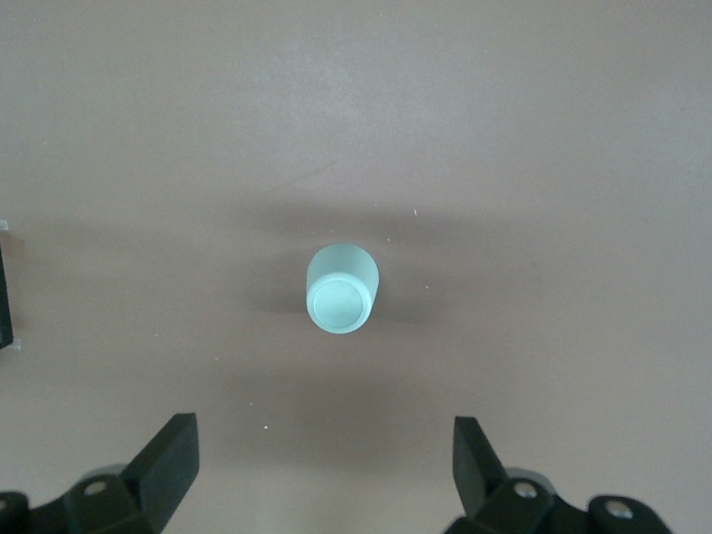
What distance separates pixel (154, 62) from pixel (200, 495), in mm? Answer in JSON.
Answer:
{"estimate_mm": 489}
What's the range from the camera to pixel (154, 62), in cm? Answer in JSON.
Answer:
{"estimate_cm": 40.4}
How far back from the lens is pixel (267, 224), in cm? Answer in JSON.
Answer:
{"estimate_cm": 44.3}
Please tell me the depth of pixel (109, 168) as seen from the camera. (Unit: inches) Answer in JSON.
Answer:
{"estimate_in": 16.9}
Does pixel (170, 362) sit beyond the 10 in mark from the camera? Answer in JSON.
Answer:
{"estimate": true}
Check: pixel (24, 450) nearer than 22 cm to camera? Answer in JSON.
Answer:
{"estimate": false}
